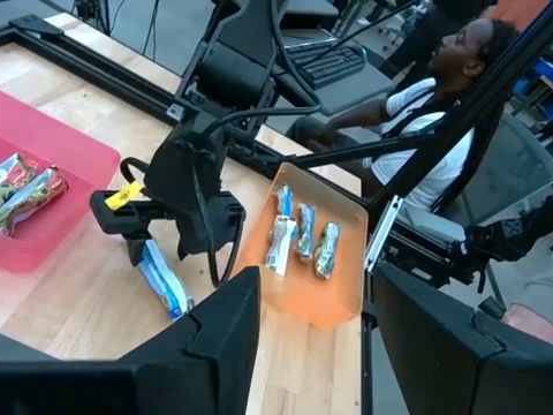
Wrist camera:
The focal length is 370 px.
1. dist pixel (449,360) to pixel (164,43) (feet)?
Somewhere around 10 ft.
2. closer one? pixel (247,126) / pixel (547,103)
pixel (247,126)
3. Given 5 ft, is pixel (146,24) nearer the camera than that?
No
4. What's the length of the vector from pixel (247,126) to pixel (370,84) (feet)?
Approximately 3 ft.
